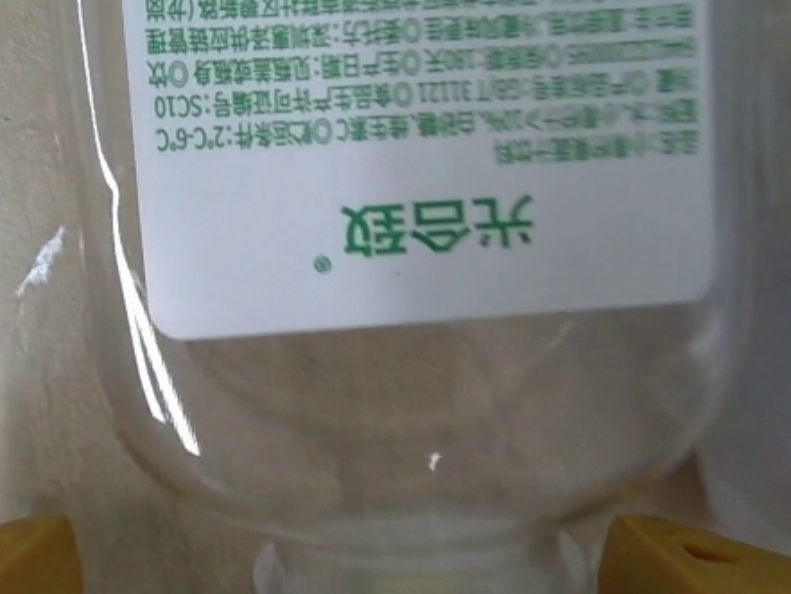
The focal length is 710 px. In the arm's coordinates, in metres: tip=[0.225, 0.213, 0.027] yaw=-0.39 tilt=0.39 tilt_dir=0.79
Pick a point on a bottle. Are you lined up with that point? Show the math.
Bottle: at (408, 128)
Going straight down, the gripper lands at: (339, 548)
Gap right in the picture ≈ 0.002 m
Gap up in the picture ≈ 0.052 m
Picture right, in the arm's axes = (cos(yaw), sin(yaw)) = (cos(-0.39), sin(-0.39)) = (0.925, -0.380)
Picture up, in the arm's axes = (-sin(yaw), cos(yaw)) = (0.380, 0.925)
Move = gap right × picture right + gap up × picture up = 0.002 × (0.925, -0.380) + 0.052 × (0.380, 0.925) = (0.022, 0.047) m
Target = tip + move = (0.225, 0.213) + (0.022, 0.047) = (0.247, 0.260) m
Distance to move = √(0.022² + 0.047²) = 0.052 m
Lined up (within 0.02 m)? 0.052 ≥ 0.02, so no
